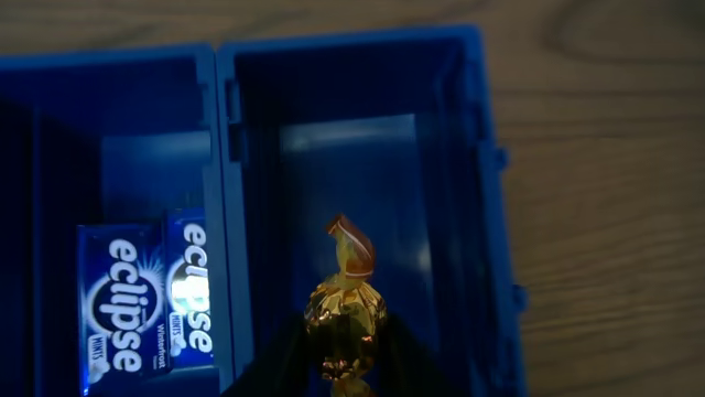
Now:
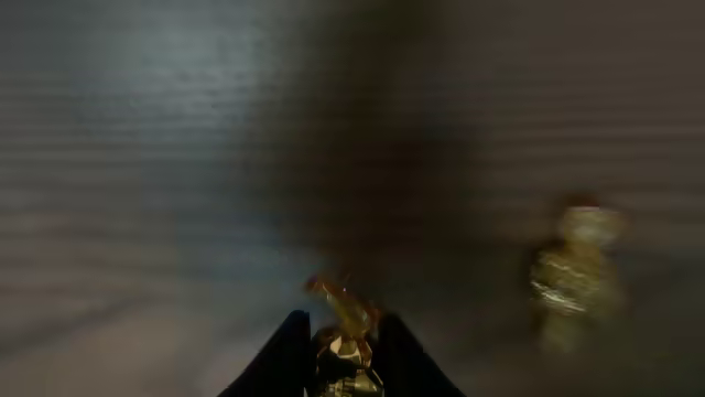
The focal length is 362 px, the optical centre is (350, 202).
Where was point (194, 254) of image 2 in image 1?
out of view
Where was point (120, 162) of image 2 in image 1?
out of view
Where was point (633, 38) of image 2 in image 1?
out of view
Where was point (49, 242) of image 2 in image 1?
out of view
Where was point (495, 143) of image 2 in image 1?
out of view
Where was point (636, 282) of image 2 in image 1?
out of view
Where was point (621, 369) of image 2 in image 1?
out of view
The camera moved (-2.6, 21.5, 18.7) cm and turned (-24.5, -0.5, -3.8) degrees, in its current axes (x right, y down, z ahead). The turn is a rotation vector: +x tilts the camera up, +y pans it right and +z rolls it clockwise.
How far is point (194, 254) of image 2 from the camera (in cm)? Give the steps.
In image 1: out of view, so can't triangulate
Estimated depth ~ 11.0 cm
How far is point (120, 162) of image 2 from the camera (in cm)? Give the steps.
In image 1: out of view, so can't triangulate
Estimated depth ~ 10.0 cm
